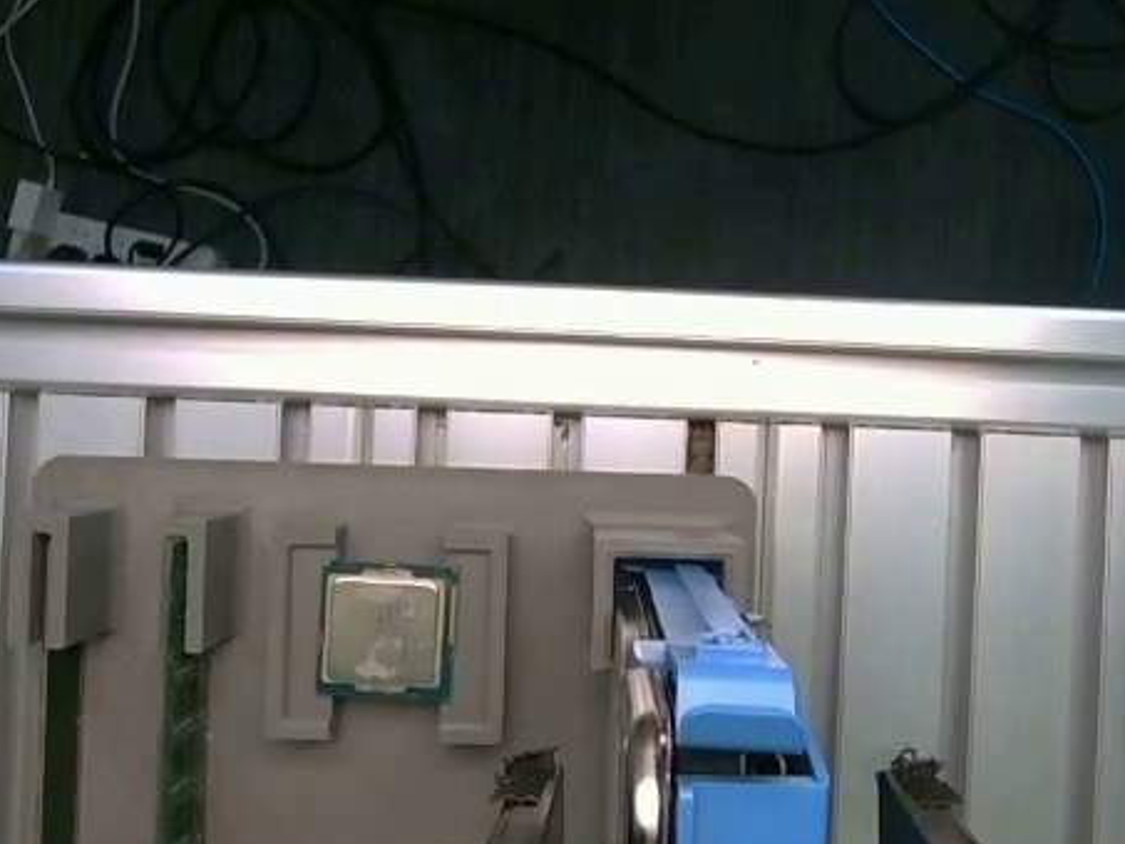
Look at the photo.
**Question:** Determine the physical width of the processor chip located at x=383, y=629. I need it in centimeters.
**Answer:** 3.5 centimeters.

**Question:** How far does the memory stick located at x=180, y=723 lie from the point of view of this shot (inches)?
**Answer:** 10.2 inches.

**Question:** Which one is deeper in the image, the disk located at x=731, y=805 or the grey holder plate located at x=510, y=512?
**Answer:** The grey holder plate.

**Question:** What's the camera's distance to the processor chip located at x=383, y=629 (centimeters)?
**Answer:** 26.7 centimeters.

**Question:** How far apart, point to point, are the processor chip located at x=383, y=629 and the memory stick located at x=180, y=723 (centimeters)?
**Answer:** 5.8 centimeters.

